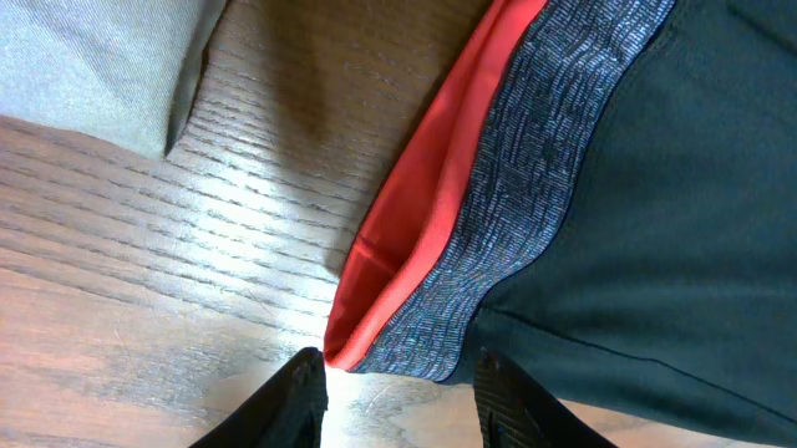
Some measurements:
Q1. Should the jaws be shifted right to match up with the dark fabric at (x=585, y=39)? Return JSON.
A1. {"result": true}

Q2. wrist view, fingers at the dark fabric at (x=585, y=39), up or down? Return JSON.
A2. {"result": "up"}

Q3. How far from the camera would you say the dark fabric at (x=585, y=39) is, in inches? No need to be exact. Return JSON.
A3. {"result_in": 5}

